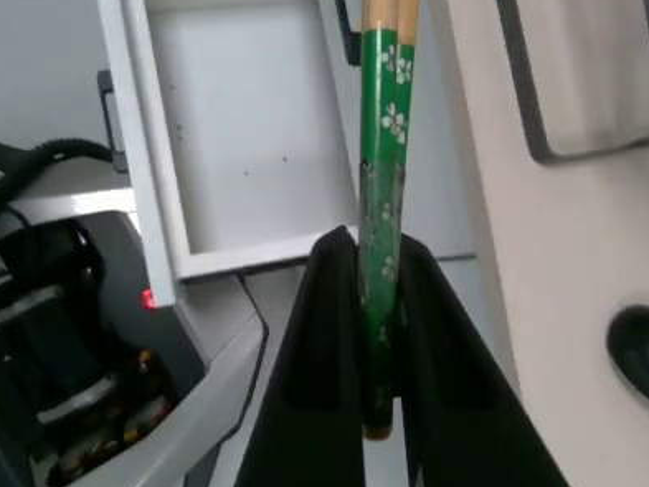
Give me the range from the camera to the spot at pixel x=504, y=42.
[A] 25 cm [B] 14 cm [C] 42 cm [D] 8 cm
A
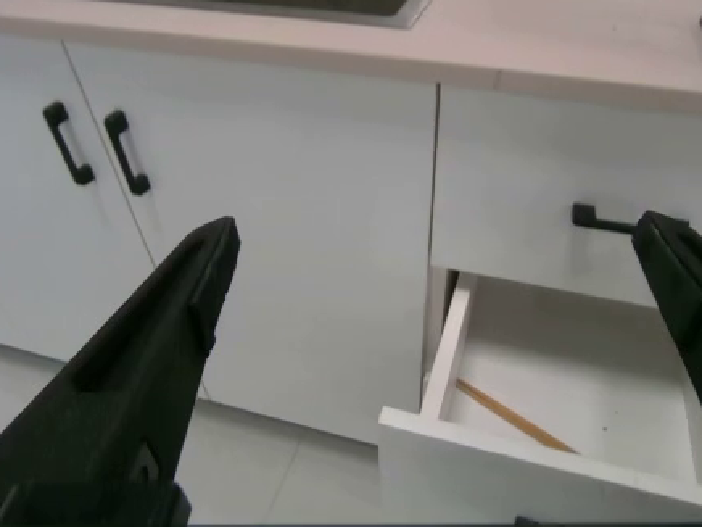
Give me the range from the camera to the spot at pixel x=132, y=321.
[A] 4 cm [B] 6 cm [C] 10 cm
C
